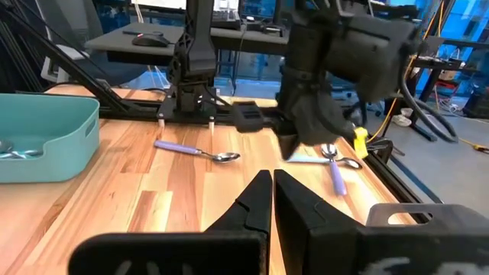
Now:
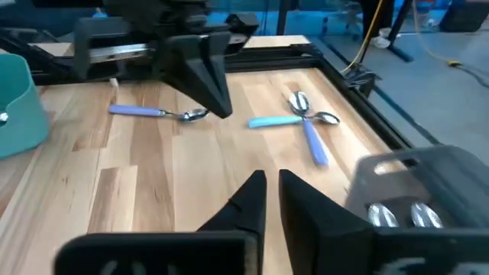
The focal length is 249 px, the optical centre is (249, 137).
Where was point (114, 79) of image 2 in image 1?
[162, 120]
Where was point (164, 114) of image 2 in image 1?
[200, 153]
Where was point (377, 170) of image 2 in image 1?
[389, 220]
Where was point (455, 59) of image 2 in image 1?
[482, 144]
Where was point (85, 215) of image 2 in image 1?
[124, 225]
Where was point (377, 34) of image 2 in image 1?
[399, 113]
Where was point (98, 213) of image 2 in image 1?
[135, 226]
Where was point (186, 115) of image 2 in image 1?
[219, 157]
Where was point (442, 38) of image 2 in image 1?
[467, 123]
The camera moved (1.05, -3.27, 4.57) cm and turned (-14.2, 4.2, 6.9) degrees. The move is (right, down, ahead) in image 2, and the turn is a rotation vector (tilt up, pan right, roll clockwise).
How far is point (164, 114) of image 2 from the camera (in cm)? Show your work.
In image 1: (200, 153)
Lens distortion: small
Without the rotation = (200, 153) rotated by (14.2, -4.2, -6.9) degrees = (179, 98)
Disparity in y = 98 − 114 = -16 px
Pixels from centre = 98 − 137 = -39 px
Depth = (focal length × move down − pixels from centre × move ahead) ÷ disparity = (249 × (-3.27) − (-39) × 4.57) ÷ (-16) = (-814.23 − (-178.23)) ÷ (-16) = -636 ÷ (-16) = 39.8 cm
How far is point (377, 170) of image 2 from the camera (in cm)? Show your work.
In image 1: (389, 220)
Lens distortion: small
Without the rotation = (389, 220) rotated by (14.2, -4.2, -6.9) degrees = (365, 139)
Disparity in y = 139 − 170 = -31 px
Pixels from centre = 139 − 137 = 2 px
Depth = (focal length × move down − pixels from centre × move ahead) ÷ disparity = (249 × (-3.27) − 2 × 4.57) ÷ (-31) = (-814.23 − 9.14) ÷ (-31) = -823.37 ÷ (-31) = 26.6 cm
